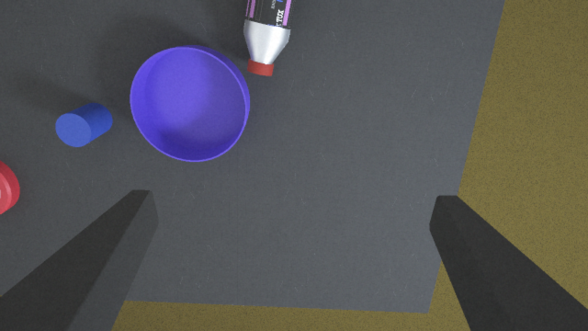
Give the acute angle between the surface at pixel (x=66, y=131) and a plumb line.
Approx. 90 deg.
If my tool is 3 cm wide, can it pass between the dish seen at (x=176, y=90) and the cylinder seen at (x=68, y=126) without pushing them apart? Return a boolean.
True
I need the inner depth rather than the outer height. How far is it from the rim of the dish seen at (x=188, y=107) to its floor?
Approx. 4 cm.
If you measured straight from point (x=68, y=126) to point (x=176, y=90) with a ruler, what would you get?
Approx. 13 cm.
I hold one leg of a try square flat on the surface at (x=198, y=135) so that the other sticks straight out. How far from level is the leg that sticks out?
Approx. 90 deg.
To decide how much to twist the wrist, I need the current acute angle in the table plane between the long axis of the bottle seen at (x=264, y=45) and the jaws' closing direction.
Approx. 79 deg.
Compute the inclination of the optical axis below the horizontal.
Approx. 68 deg.
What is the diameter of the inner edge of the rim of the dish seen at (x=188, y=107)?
Approx. 13 cm.
